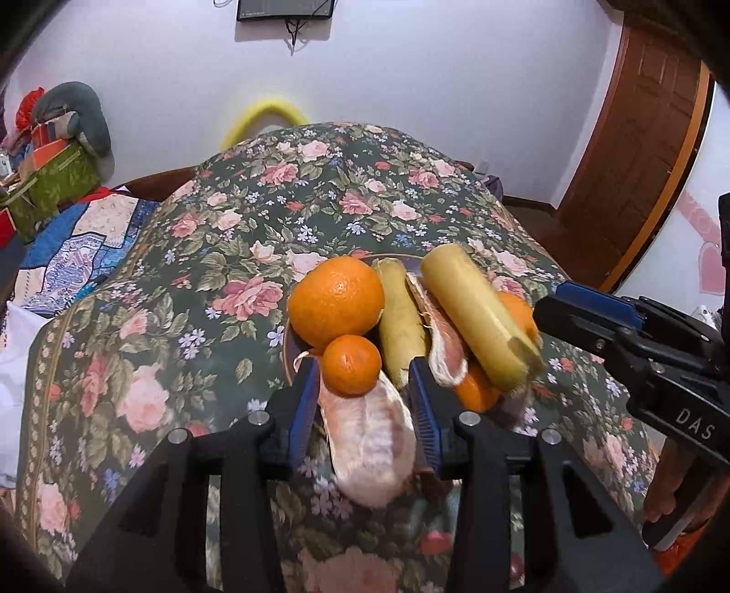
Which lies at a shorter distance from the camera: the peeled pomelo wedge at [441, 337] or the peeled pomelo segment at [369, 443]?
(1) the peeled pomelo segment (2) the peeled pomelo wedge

1

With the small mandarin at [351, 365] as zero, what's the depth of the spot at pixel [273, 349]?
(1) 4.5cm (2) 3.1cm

1

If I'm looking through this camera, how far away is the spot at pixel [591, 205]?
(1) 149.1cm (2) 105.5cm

1

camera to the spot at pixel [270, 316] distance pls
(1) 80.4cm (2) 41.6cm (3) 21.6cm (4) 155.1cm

3

